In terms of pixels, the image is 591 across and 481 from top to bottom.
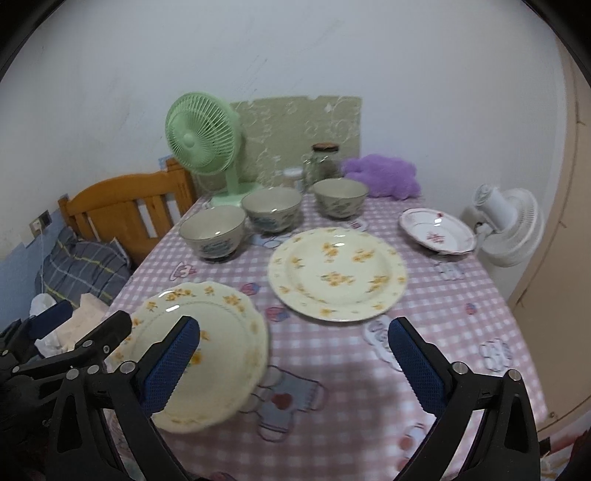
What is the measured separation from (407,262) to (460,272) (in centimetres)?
10.9

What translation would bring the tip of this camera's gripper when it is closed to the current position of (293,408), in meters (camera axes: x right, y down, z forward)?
(-0.001, 0.124, 0.068)

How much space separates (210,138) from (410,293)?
48.0 cm

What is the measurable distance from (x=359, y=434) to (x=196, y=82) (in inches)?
33.72

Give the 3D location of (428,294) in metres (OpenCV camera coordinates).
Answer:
(0.209, 0.063, 0.305)

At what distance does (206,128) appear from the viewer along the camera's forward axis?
403 mm

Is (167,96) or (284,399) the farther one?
(167,96)

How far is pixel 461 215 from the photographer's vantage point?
69.0cm

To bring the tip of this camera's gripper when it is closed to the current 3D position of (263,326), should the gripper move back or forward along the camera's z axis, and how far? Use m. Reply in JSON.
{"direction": "forward", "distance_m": 0.117}

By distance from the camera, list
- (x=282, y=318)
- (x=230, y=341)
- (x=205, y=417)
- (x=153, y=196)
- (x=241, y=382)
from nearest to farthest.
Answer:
(x=205, y=417) < (x=241, y=382) < (x=230, y=341) < (x=282, y=318) < (x=153, y=196)

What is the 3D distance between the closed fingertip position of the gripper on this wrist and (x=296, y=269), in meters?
0.223

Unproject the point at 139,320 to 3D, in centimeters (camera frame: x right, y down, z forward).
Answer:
(-22.0, 9.5, 26.1)

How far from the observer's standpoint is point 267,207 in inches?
19.18

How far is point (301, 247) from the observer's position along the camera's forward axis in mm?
377

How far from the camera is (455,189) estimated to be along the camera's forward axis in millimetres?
637

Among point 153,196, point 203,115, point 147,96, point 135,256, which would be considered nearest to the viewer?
point 203,115

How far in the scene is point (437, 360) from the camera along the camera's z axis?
0.070 metres

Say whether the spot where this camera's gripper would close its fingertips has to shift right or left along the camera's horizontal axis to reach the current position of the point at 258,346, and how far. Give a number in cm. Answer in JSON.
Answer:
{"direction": "left", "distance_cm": 4.0}

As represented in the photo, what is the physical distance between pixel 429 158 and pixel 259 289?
65.9 centimetres

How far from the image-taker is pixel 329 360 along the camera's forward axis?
0.794ft

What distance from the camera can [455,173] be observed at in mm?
604

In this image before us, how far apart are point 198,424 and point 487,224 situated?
0.840m

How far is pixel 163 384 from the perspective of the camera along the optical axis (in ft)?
0.222

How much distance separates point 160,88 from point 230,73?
25.2 centimetres

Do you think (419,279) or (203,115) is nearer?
(419,279)

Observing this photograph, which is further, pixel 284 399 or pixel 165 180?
pixel 165 180

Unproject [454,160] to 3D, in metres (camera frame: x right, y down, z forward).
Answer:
(0.543, -0.313, 0.578)
